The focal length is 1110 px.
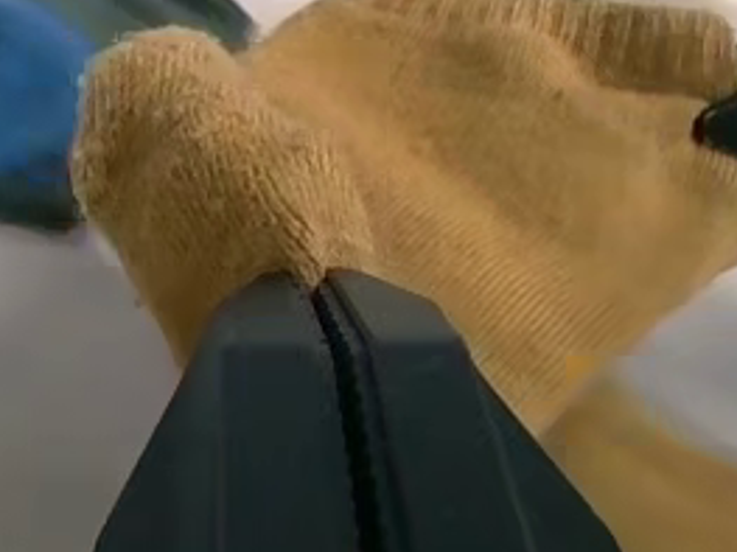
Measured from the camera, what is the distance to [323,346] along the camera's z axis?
8.1 cm

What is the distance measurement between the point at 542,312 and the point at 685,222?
43 mm

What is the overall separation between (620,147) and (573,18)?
0.089ft

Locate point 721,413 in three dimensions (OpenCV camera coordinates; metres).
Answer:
(0.086, 0.034, 0.289)

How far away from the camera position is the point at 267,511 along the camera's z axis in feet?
0.209

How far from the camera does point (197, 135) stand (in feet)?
0.338

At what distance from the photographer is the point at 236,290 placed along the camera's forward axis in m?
0.094

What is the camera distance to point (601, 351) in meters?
0.166

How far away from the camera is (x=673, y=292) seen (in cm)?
18.4

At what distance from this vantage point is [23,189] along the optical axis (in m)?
0.241

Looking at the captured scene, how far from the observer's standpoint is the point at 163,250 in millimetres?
109

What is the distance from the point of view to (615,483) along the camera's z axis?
0.798ft

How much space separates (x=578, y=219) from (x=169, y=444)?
11.9 centimetres

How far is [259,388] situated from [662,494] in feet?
0.626

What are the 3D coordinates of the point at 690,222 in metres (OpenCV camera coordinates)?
(0.053, -0.009, 0.191)

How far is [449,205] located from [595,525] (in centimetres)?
10.1

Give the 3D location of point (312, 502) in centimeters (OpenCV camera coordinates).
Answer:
(-0.3, 1.3, 6.5)
